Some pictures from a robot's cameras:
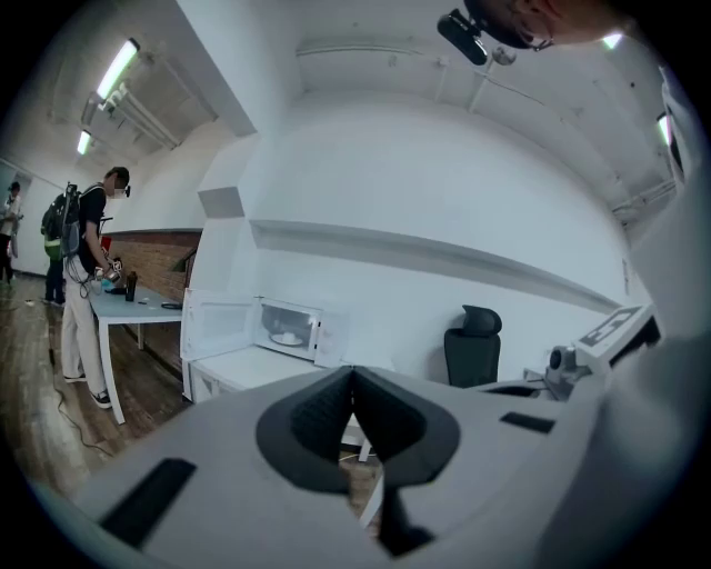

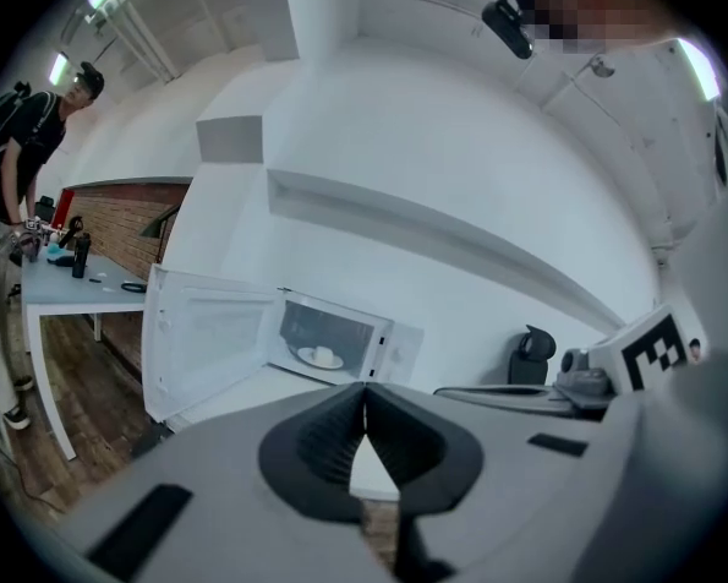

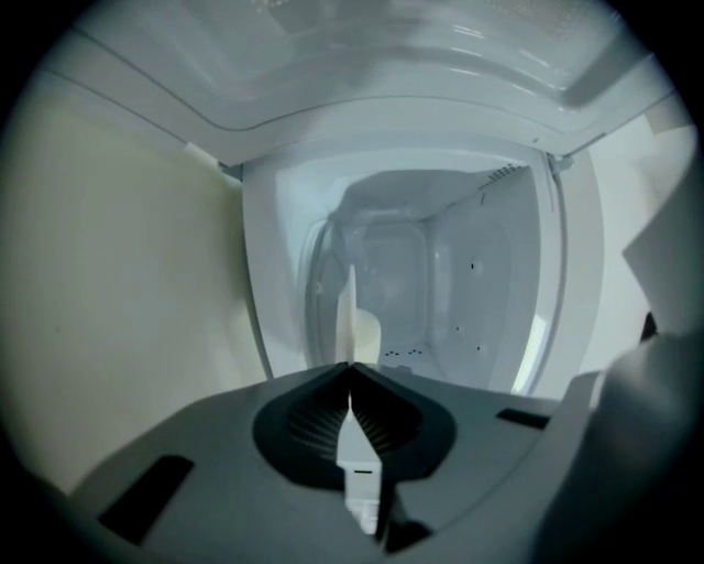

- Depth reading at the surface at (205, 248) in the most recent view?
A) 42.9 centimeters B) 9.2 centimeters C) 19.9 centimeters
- B
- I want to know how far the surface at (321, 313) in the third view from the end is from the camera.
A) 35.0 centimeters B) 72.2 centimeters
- B
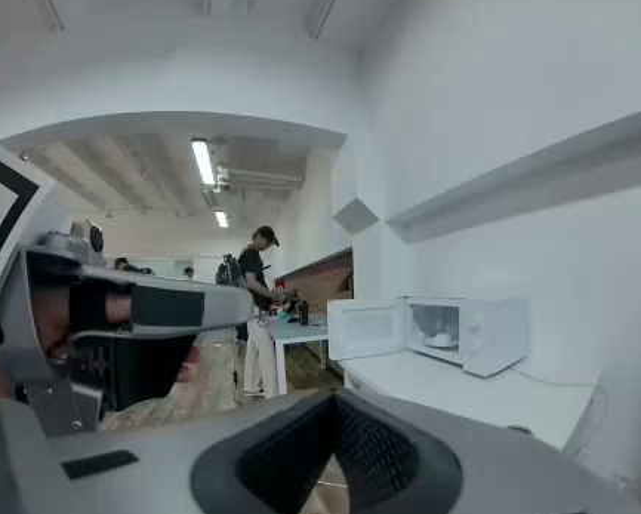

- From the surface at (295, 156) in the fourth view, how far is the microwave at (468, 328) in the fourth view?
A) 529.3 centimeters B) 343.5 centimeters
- B
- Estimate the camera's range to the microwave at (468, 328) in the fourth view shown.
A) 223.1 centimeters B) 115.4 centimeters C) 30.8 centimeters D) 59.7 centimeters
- D
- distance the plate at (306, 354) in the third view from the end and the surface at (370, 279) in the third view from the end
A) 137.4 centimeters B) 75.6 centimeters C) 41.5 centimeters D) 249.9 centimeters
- C
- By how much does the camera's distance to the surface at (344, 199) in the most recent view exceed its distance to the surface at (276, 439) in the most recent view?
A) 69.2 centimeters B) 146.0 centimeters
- B
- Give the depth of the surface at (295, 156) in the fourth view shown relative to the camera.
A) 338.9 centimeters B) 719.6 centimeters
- A
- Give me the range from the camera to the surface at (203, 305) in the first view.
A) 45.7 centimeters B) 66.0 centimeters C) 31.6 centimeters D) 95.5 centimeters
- A
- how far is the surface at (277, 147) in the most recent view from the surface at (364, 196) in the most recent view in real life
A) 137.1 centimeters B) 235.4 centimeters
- B
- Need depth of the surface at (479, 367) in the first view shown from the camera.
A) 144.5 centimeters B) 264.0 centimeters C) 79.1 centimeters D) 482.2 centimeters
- C
